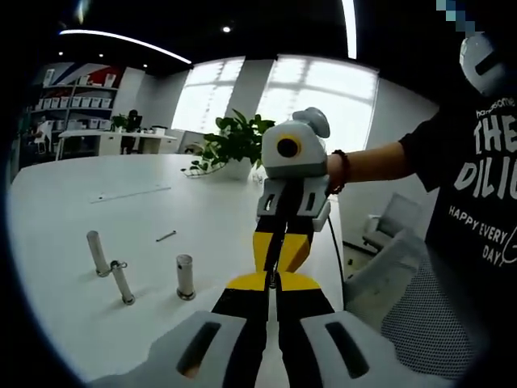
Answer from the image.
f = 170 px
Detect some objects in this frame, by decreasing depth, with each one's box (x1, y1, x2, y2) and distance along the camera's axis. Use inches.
gray mesh chair: [363, 193, 421, 251], 65.4 in
green potted plant: [188, 109, 275, 180], 31.0 in
metal cylinder: [176, 255, 195, 301], 6.9 in

